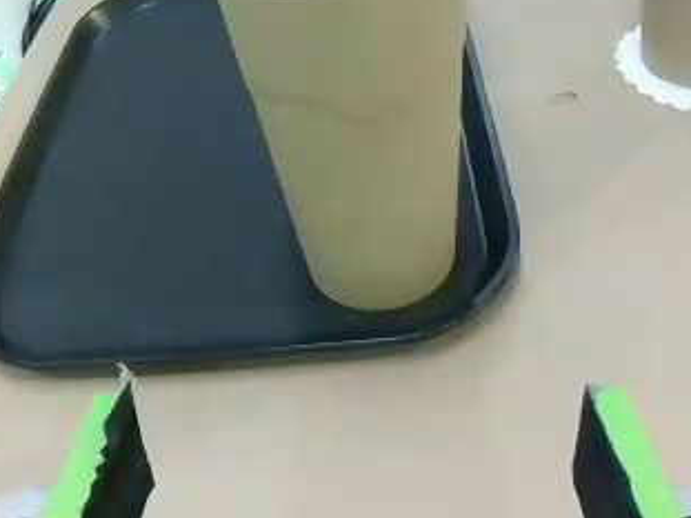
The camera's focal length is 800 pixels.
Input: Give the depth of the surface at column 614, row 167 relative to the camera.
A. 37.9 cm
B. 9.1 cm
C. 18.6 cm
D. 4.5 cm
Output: A
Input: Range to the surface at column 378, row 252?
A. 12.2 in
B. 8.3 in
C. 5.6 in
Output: A
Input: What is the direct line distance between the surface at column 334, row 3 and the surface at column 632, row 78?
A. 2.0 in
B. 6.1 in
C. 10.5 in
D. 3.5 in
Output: C
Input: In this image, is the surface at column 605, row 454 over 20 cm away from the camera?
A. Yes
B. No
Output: B
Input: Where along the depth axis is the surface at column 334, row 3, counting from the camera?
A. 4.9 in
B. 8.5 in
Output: B
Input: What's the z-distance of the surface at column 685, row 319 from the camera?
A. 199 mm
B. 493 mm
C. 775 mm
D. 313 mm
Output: D
